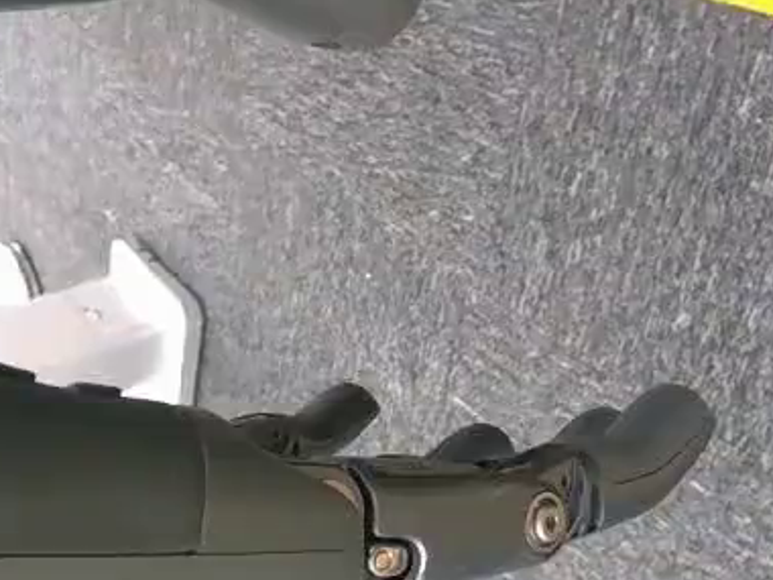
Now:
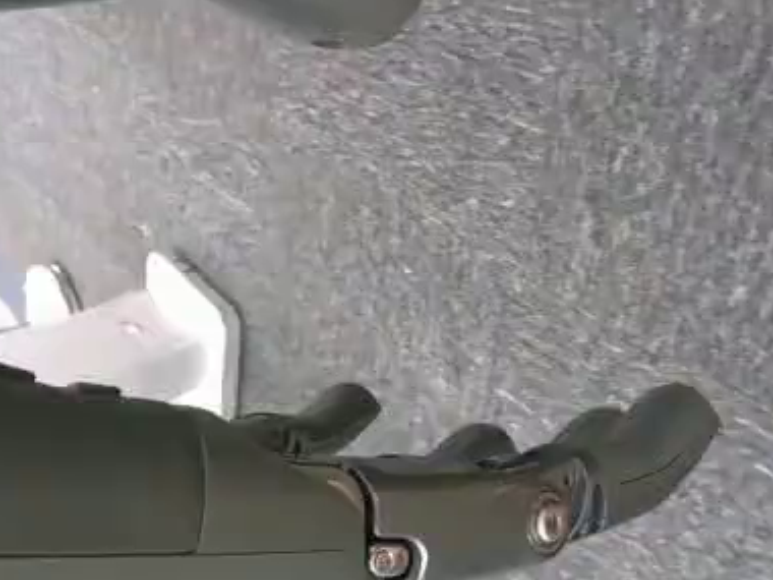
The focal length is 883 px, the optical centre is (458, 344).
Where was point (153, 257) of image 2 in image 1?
[117, 244]
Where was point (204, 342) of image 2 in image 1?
[164, 333]
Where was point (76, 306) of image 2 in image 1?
[36, 288]
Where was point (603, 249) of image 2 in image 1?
[556, 268]
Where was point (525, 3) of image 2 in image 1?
[492, 25]
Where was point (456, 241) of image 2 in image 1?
[416, 250]
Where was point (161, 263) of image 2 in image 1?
[125, 251]
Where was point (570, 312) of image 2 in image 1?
[522, 326]
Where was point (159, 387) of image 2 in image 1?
[118, 375]
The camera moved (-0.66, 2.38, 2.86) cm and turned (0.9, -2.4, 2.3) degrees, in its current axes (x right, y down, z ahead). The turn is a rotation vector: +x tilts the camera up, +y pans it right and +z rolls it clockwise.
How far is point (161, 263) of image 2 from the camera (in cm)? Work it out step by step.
In image 1: (125, 251)
Lens distortion: small
Corrected for the turn = (125, 251) rotated by (-0.9, 2.4, -2.3) degrees = (164, 279)
Disparity in y = 279 - 263 = 16 px
Pixels from centre = 279 - 344 = -65 px
Depth = (focal length * move down - pixels from centre * move ahead) / disparity = (883 * 2.38 - (-65) * 2.86) / 16 = (2101.54 - (-185.9)) / 16 = 2287.44 / 16 = 143.0 cm
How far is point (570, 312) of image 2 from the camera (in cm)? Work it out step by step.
In image 1: (522, 326)
Lens distortion: small
Corrected for the turn = (522, 326) rotated by (-0.9, 2.4, -2.3) degrees = (559, 337)
Disparity in y = 337 - 312 = 25 px
Pixels from centre = 337 - 344 = -7 px
Depth = (focal length * move down - pixels from centre * move ahead) / disparity = (883 * 2.38 - (-7) * 2.86) / 25 = (2101.54 - (-20.02)) / 25 = 2121.56 / 25 = 84.9 cm
